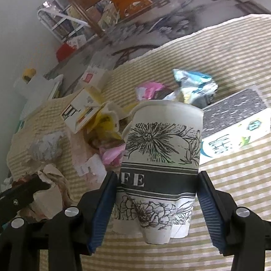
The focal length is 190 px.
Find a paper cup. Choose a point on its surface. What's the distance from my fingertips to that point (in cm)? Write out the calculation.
Where the fingertips would meet: at (157, 181), depth: about 12.9 cm
Paper cup: at (160, 165), depth: about 9.9 cm
Forward = object depth - fingertip depth = 9.9 - 12.9 = -3.0 cm
Right of the fingertips: about 0.1 cm
Down from the fingertips: about -1.7 cm
Distance = sqrt(forward^2 + right^2 + down^2) = sqrt((-3.0)^2 + 0.1^2 + (-1.7)^2) = 3.4 cm
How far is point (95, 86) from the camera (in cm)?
38.2
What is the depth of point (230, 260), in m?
0.15
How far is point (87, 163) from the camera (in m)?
0.23
